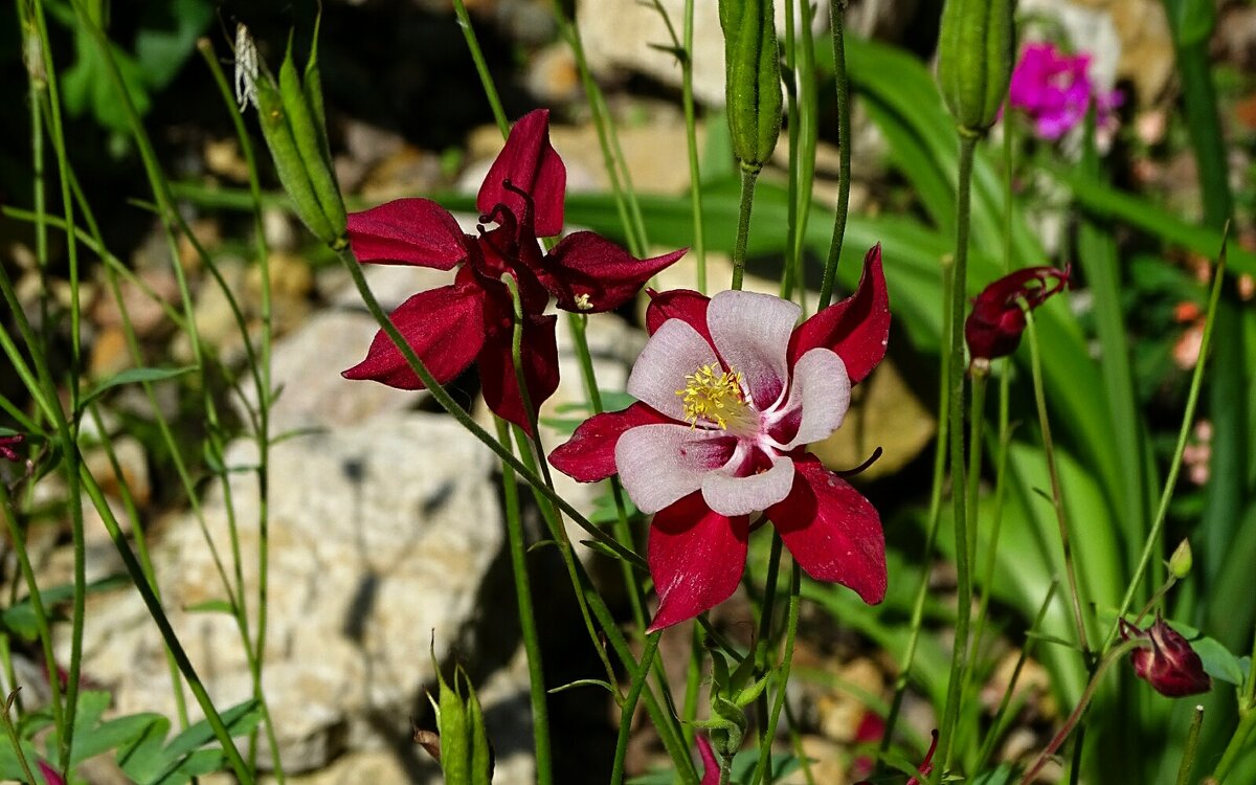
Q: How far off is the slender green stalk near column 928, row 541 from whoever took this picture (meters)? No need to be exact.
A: ~0.32 m
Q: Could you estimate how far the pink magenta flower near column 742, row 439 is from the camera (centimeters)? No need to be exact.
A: ~27 cm
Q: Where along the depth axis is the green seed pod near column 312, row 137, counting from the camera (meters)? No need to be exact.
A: ~0.22 m
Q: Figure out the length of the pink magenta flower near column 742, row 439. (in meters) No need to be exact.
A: ~0.06 m
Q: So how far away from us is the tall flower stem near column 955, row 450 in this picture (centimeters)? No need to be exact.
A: ~24 cm
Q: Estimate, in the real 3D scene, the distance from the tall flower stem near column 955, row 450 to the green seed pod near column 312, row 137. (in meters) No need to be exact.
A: ~0.09 m
